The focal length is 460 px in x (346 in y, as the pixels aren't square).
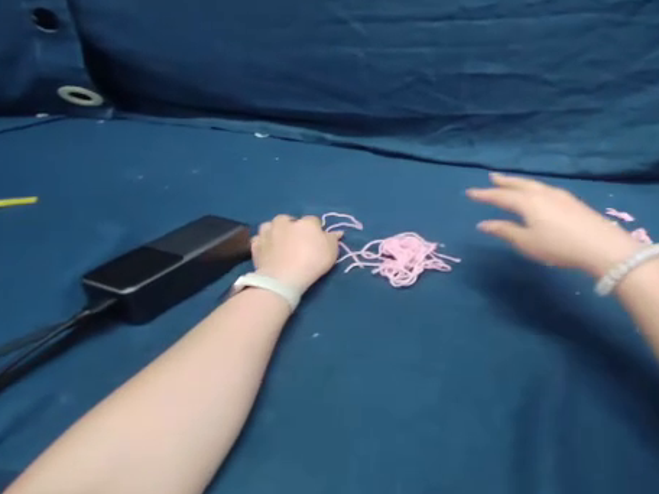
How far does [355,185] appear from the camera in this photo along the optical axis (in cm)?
66.9

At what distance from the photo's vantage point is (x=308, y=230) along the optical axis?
49.8 centimetres

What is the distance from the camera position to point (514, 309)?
41.2 centimetres

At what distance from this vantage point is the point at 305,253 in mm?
457

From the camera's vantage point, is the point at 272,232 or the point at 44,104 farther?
the point at 44,104

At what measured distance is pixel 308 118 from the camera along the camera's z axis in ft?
3.055

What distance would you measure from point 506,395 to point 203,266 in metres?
0.288

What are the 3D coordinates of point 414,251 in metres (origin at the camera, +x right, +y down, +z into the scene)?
(0.089, 0.008, 0.484)

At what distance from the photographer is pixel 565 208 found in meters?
0.315

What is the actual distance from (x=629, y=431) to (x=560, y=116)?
1.808ft

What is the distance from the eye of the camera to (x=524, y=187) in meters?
0.350

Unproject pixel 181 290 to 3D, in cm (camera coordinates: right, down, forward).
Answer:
(-11.8, 4.3, 45.7)

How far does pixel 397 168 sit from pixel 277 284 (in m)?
0.390

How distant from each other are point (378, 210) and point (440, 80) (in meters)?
0.303

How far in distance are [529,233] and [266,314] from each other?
214mm

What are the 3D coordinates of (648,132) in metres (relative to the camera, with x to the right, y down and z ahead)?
(0.467, -0.212, 0.560)

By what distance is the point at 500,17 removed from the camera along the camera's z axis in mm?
534

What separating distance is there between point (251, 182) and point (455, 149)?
32.9 centimetres

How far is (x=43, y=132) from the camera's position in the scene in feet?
3.135
